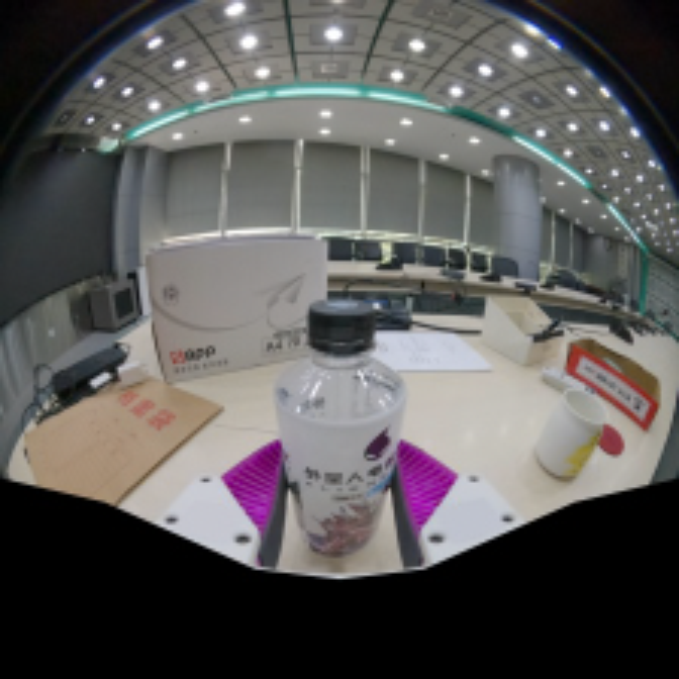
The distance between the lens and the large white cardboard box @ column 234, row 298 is 0.39 metres.
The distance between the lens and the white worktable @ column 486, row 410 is 0.35 metres.
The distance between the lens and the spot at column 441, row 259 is 5.01 metres.
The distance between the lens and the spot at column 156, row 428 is 0.27 metres.
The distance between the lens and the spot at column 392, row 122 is 3.02 metres.
